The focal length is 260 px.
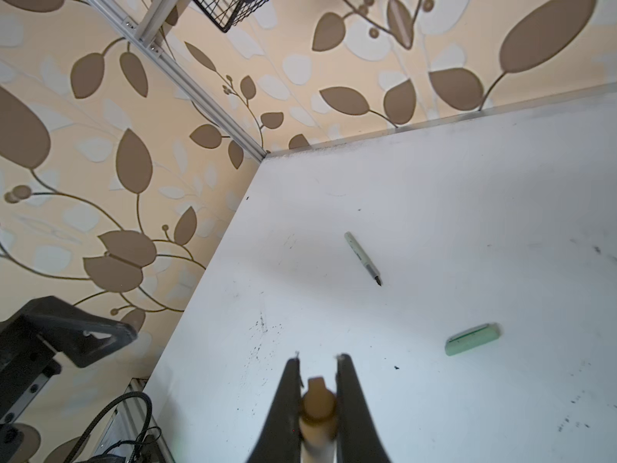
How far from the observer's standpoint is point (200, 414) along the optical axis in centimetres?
51.7

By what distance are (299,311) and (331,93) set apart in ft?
1.43

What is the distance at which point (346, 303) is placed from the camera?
16.80 inches

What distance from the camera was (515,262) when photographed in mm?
308

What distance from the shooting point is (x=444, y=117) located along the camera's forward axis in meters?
0.49

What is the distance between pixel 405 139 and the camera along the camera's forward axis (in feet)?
1.70

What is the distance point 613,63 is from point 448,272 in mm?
329

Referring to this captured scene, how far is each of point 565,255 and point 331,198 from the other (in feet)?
1.26

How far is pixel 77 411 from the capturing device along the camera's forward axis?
67.0cm

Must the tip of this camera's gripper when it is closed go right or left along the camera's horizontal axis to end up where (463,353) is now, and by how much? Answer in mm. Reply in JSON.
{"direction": "right", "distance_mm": 179}

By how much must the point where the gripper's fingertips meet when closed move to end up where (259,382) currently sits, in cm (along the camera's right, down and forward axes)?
(-8.8, 20.0, 36.7)

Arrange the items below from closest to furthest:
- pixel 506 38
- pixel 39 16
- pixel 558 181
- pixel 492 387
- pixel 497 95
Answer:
pixel 492 387
pixel 558 181
pixel 506 38
pixel 497 95
pixel 39 16

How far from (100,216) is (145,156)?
184 mm

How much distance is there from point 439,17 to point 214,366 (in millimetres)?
703

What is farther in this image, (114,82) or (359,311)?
(114,82)

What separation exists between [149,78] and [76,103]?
18.2 centimetres

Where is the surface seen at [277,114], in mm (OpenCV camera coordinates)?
(-85, -300, 707)

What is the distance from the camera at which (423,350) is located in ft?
1.07

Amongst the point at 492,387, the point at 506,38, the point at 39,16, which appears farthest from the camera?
the point at 39,16

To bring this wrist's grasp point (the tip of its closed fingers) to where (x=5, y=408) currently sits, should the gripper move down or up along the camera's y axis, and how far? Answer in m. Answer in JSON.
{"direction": "down", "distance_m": 0.076}

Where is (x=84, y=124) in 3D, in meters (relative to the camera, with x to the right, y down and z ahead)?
(-0.534, -0.239, 0.624)

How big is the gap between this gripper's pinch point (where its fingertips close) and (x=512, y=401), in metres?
0.28

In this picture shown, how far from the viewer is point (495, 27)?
13.67 inches

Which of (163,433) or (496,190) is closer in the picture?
(496,190)

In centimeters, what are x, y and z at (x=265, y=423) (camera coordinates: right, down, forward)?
(-1.1, 4.8, 7.0)

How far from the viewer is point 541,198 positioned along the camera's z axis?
32.1 cm
